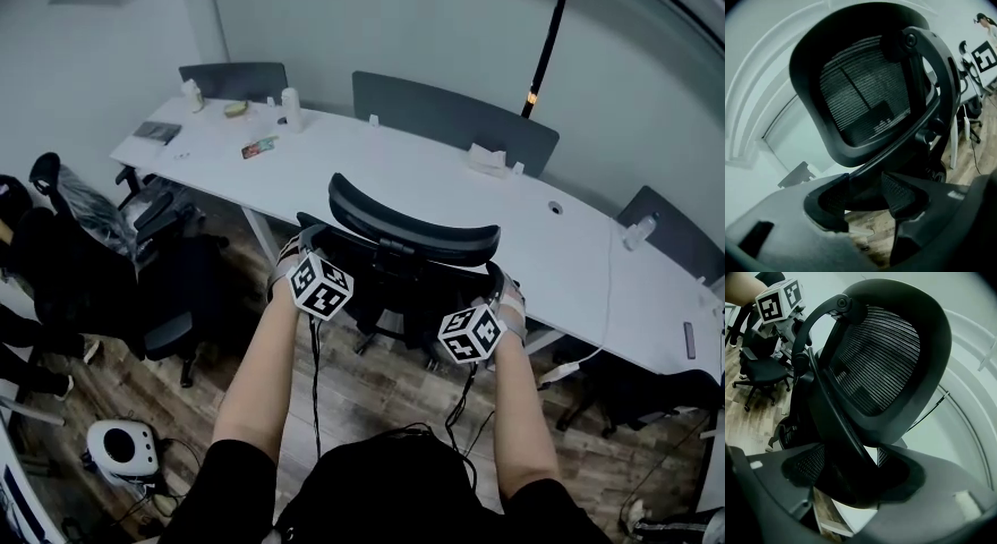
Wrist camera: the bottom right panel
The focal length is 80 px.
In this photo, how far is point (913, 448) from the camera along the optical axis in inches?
29.96

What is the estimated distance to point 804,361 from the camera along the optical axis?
0.15 meters

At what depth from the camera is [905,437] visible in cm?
83.6

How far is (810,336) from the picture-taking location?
168mm

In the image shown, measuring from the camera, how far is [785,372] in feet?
2.31

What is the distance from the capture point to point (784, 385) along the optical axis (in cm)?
103.1

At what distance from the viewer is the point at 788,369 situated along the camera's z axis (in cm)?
82.0

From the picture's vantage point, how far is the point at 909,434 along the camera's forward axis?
81.8cm
